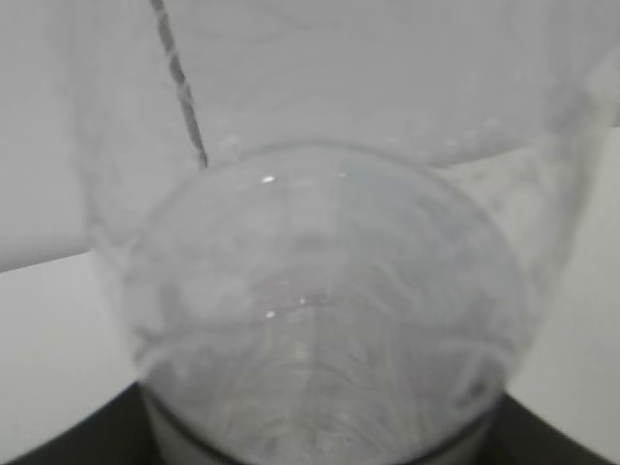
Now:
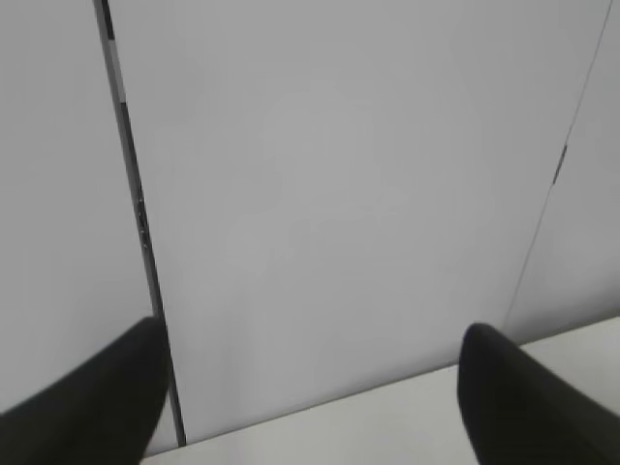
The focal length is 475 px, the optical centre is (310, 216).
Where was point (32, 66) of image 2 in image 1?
out of view
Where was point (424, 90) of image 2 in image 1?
out of view
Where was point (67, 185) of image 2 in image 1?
out of view
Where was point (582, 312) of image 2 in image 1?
out of view
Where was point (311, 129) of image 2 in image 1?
out of view
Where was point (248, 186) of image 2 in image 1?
out of view
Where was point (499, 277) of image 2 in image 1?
out of view
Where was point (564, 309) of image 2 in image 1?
out of view
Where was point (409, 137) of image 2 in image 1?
out of view
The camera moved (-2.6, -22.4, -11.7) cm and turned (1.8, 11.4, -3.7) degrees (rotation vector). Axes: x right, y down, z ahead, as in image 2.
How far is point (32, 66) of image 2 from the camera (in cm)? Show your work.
In image 1: out of view, so can't triangulate
Estimated depth ~ 27.8 cm
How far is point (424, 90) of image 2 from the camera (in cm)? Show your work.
In image 1: out of view, so can't triangulate
Estimated depth ~ 37.8 cm
